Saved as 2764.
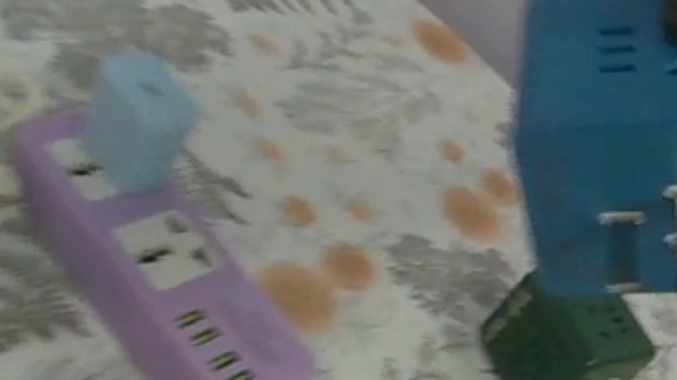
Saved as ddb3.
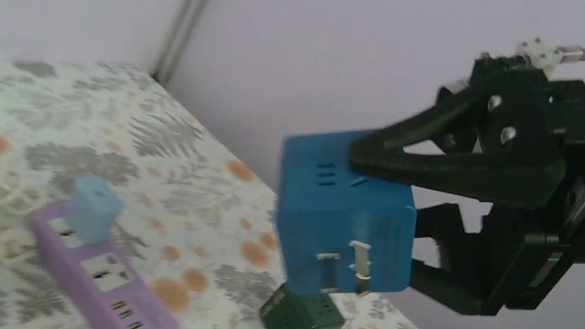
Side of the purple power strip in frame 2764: left.
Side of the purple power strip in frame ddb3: left.
